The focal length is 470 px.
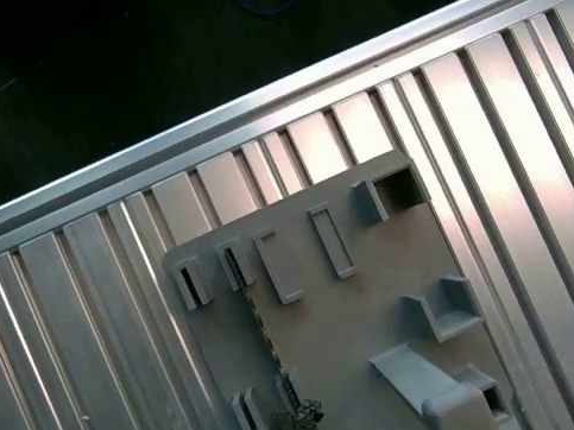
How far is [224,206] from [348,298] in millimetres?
122

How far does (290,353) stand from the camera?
36.2 cm

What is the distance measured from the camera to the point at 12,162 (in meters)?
1.155

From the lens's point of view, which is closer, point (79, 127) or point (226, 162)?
point (226, 162)

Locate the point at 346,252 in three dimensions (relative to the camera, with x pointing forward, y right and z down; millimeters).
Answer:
(360, 44, 29)

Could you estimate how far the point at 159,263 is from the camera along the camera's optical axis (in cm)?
37.1

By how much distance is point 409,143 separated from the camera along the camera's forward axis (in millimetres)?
385

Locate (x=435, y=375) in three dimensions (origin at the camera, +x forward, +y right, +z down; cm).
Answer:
(27.4, 8.6, 9.4)

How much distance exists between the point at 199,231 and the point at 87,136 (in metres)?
0.927

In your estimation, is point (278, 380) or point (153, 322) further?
point (153, 322)

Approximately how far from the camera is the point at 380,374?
0.365 meters

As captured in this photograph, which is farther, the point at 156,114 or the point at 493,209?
the point at 156,114

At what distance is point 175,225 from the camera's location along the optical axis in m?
0.373

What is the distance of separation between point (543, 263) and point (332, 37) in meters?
0.964

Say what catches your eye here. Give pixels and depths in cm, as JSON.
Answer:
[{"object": "thin dark strip", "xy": [263, 329], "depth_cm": 35.4}, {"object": "holder", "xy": [357, 311], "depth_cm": 36.7}]

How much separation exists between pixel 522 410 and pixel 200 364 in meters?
0.257

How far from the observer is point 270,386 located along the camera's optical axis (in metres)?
0.360

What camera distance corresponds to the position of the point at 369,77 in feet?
1.276
